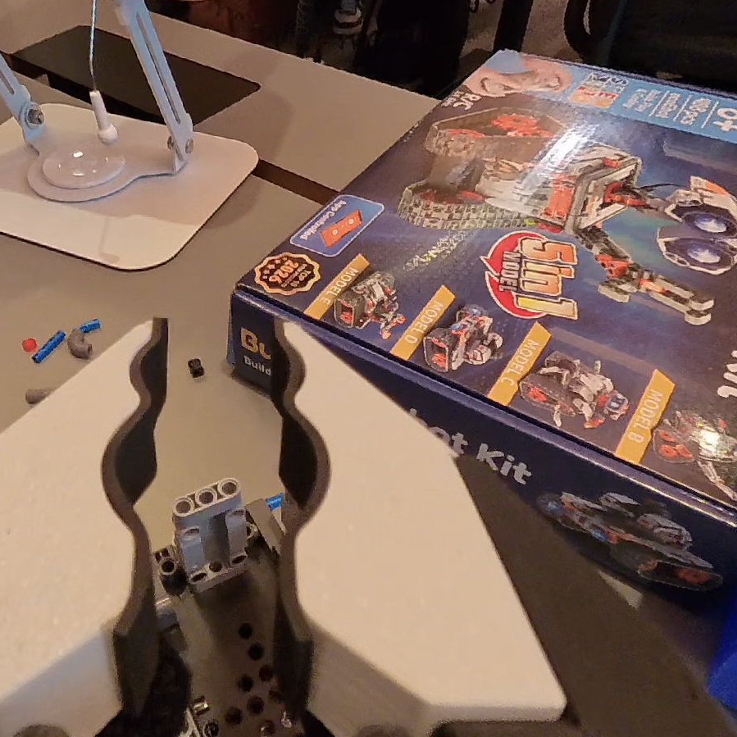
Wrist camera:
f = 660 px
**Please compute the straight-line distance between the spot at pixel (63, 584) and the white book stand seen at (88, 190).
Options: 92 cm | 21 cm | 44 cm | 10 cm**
44 cm

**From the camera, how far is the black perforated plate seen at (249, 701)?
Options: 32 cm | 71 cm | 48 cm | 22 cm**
22 cm

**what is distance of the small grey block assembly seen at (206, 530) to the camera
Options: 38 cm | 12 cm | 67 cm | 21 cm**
21 cm

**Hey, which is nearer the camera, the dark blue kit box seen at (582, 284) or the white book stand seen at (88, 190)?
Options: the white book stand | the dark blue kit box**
the dark blue kit box

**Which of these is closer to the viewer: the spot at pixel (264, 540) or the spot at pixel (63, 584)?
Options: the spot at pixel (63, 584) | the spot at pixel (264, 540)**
the spot at pixel (63, 584)

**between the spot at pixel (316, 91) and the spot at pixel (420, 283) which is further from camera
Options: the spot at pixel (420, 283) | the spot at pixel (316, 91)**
the spot at pixel (316, 91)

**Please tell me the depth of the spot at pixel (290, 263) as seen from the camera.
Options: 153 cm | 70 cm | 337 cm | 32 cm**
32 cm

